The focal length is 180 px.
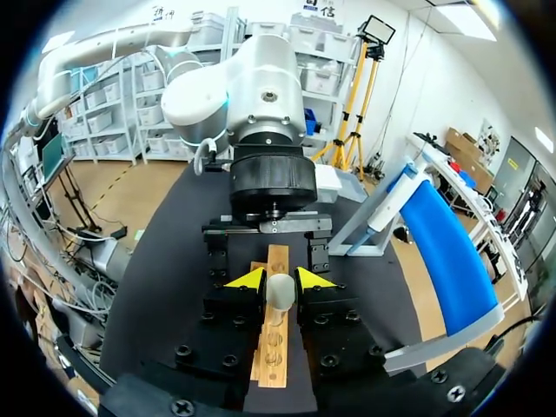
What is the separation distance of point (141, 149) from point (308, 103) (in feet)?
7.795

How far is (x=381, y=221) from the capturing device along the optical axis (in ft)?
0.842

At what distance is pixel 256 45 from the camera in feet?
0.549

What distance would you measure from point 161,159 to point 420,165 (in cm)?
249.3

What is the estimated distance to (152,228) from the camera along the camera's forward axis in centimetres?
39.9

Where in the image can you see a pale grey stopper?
(280,291)

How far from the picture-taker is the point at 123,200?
1.416m

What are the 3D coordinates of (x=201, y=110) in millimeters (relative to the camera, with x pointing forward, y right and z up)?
(194, -101, 116)

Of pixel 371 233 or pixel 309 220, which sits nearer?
pixel 309 220

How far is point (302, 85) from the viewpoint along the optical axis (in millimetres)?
1462

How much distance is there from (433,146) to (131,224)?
322.3cm

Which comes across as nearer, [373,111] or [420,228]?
[420,228]

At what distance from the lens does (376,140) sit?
88.01 inches

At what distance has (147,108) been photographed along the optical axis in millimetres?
1440

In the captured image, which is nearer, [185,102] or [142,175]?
[185,102]

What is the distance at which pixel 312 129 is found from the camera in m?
1.632

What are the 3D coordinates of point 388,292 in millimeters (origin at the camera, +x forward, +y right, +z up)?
(343, 253, -212)

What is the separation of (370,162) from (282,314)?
8.782ft
